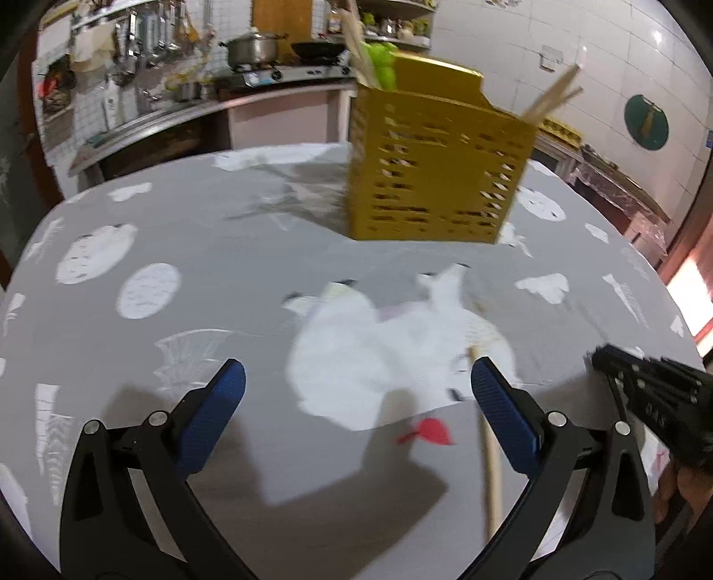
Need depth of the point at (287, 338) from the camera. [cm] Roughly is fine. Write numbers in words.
Seventeen centimetres
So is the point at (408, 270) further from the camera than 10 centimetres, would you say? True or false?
True
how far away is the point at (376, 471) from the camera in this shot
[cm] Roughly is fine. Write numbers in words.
Twelve centimetres
